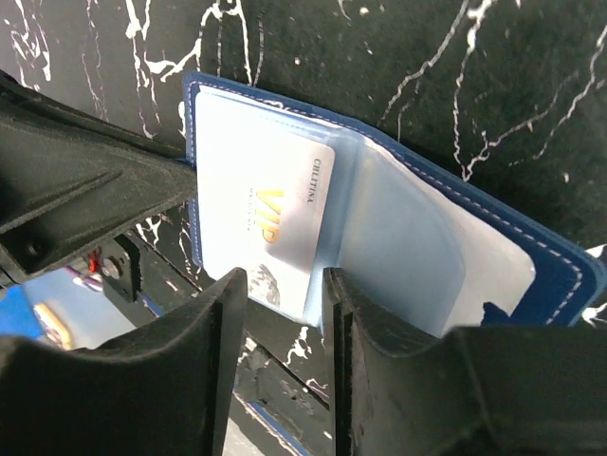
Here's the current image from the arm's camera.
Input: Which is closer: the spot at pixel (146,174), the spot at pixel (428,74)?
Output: The spot at pixel (428,74) is in front.
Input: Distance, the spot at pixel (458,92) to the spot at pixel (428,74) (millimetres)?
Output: It comes to 10 mm.
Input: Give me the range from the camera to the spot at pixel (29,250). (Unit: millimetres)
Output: I'd say 149 mm.
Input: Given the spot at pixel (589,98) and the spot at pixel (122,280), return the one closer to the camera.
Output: The spot at pixel (589,98), it seems.
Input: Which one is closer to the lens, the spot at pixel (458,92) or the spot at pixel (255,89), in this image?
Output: The spot at pixel (458,92) is closest.
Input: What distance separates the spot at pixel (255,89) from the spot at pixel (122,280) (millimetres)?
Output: I'd say 239 mm.
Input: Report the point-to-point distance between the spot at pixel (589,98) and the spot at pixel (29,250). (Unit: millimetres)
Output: 193 mm or so.
